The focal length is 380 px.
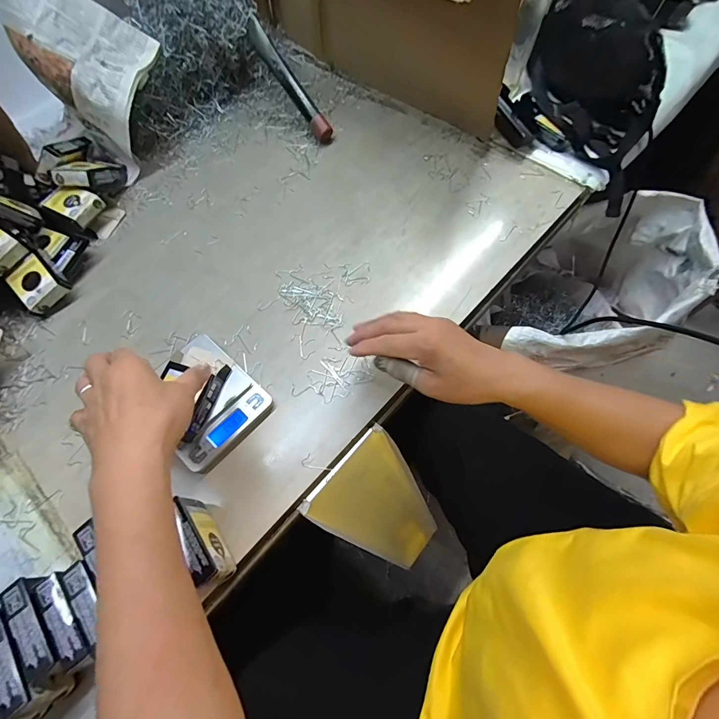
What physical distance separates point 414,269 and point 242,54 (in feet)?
1.598

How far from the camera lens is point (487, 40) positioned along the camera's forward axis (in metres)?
0.468

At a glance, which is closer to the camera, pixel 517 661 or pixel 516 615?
pixel 517 661

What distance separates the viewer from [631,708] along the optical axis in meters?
0.204

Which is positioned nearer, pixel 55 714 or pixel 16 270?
pixel 55 714

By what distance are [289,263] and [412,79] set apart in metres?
0.412

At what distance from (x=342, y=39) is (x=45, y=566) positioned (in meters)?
0.847

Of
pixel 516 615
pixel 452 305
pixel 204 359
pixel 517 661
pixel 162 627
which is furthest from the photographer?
pixel 452 305

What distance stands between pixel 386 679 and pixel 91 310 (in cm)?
58.1

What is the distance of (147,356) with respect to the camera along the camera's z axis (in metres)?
0.450

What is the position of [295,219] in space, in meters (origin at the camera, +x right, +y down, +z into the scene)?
(-0.090, -0.198, 0.540)

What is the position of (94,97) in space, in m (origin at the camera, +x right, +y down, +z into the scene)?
(-0.361, -0.357, 0.521)

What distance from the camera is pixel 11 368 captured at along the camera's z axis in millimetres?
453

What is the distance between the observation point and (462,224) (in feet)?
1.737

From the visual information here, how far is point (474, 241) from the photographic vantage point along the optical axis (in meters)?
0.513

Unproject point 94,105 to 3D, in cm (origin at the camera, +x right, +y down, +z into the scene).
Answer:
(-36.4, -35.0, 52.7)

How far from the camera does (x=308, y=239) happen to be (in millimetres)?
522

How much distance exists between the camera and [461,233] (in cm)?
52.1

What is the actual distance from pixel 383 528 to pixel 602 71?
0.745m

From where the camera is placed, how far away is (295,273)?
0.495 m

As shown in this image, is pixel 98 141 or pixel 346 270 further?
pixel 98 141

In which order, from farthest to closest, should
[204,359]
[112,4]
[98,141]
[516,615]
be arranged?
[112,4], [98,141], [204,359], [516,615]

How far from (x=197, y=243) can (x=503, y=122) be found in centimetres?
49.5
